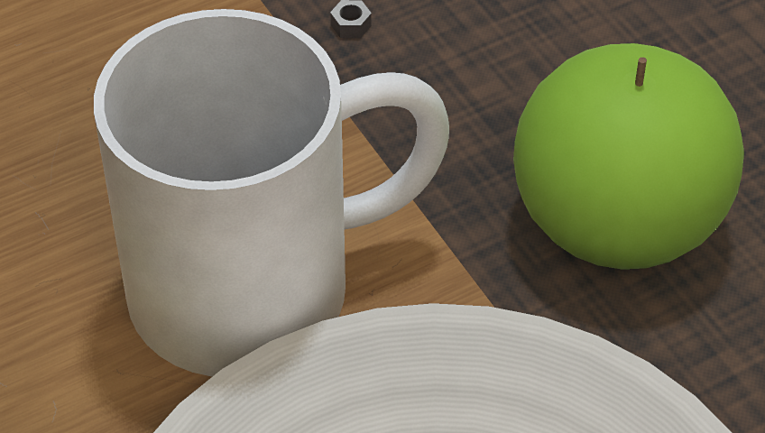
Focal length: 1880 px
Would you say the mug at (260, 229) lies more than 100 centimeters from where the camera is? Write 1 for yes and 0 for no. 0
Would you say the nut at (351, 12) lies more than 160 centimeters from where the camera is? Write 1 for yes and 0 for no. 0
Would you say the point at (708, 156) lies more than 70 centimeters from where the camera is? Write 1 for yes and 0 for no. 0
